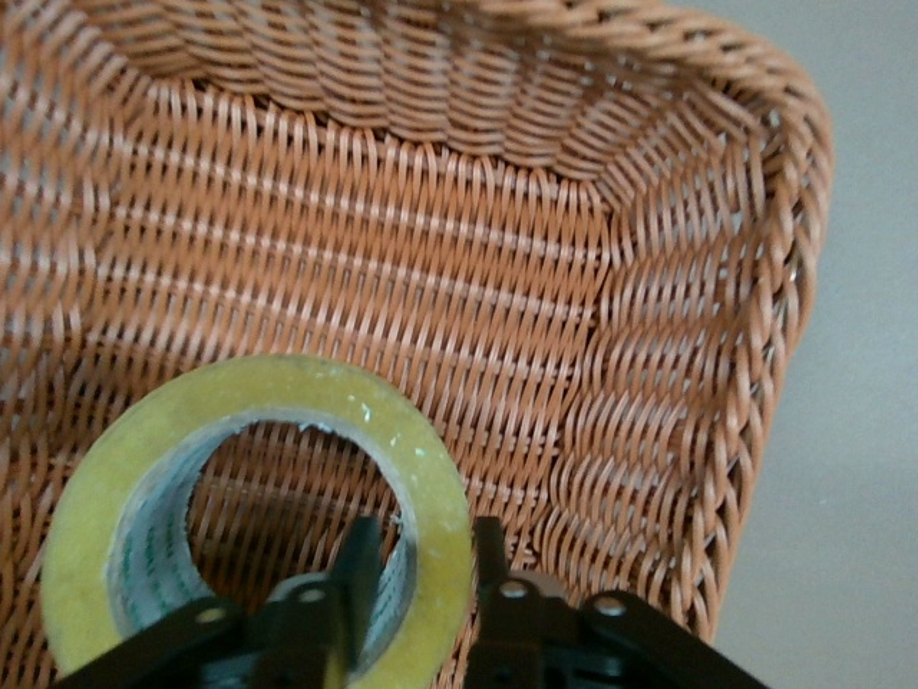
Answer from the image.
Input: From the wrist camera view, is the basket near (x=542, y=211) on the gripper's left side?
1: Yes 2: No
Output: 2
Input: Could you tell me how far to the left or right the tape near (x=119, y=567) is from the fingers?
1: left by 7.9 centimetres 2: right by 7.9 centimetres
Output: 1
Input: Can you tell how far the basket near (x=542, y=211) is from the camera?
1: 6.9 centimetres 2: 4.0 centimetres 3: 11.8 centimetres 4: 20.2 centimetres
Output: 4
